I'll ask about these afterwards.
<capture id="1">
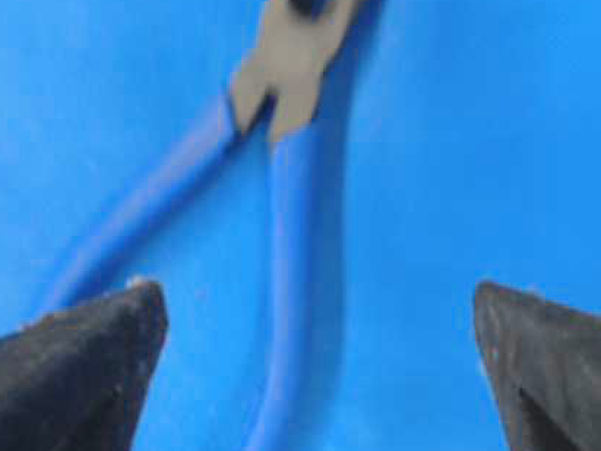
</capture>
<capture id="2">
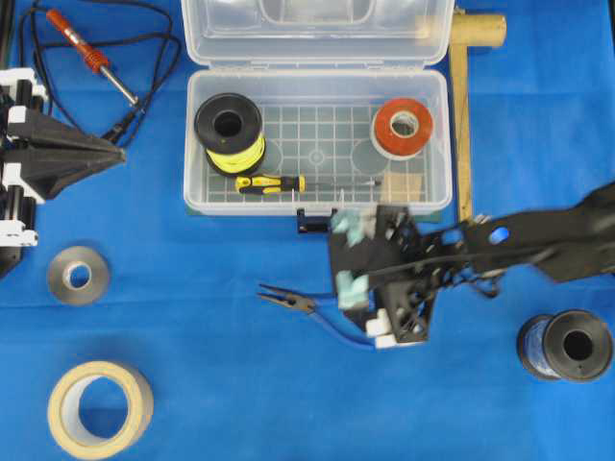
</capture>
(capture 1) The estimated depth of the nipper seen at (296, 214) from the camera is 21 cm.
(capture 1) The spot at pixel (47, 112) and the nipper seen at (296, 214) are 6 cm apart.
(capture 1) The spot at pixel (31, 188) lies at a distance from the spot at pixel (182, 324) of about 5 cm.
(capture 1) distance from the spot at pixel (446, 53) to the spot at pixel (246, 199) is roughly 6 cm
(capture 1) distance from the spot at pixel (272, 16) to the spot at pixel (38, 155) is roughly 6 cm
